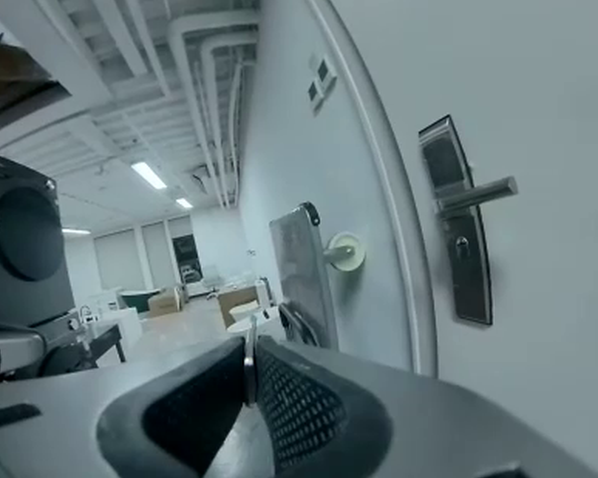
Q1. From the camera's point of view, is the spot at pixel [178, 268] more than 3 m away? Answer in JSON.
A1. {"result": true}

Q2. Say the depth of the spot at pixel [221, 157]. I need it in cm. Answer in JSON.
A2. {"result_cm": 278.4}

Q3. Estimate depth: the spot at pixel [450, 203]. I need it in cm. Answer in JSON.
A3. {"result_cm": 35.8}

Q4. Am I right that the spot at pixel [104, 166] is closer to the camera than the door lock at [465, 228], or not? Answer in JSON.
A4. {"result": false}

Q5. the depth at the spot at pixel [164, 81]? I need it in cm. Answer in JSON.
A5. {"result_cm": 121.8}

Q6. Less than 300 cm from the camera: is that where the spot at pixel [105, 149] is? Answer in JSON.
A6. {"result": true}

